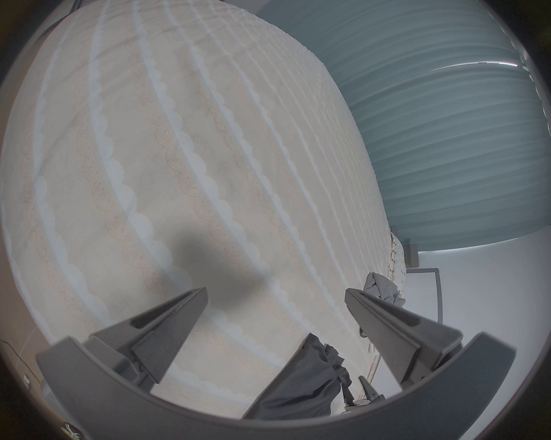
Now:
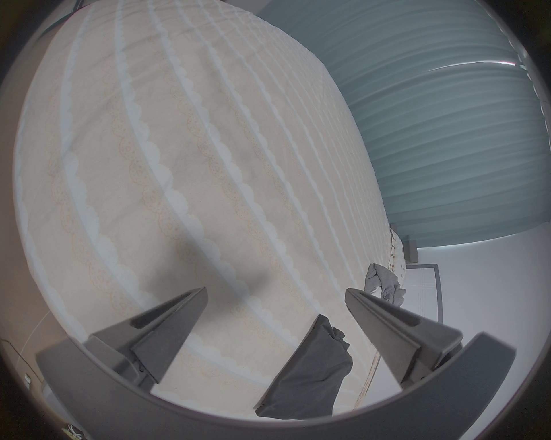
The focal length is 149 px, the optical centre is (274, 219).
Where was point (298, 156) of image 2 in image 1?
[288, 163]
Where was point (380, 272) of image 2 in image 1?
[379, 282]
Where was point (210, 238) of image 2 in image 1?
[180, 266]
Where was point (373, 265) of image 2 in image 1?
[372, 275]
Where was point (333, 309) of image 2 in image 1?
[325, 326]
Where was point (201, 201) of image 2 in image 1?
[168, 225]
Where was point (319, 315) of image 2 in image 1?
[310, 335]
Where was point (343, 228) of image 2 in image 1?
[340, 239]
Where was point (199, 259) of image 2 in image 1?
[168, 289]
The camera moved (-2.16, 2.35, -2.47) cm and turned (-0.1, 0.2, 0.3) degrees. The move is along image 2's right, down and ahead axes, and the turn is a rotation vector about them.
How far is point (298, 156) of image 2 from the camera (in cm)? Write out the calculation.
In image 1: (288, 163)
Lens distortion: small
With the camera's turn undone = (288, 163) rotated by (0.1, -0.2, -0.3) degrees = (287, 163)
Parallax in x = 287 - 298 = -11 px
Pixels from centre = 287 - 274 = 13 px
Depth = (focal length * move right - pixels from centre * move ahead) / parallax = (149 * (-2.16) - 13 * (-2.47)) / (-11) = (-321.84 - (-32.11)) / (-11) = -289.73 / (-11) = 26.3 cm
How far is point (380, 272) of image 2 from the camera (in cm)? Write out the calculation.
In image 1: (379, 282)
Lens distortion: too large to triangulate
Estimated depth ≈ 48.1 cm
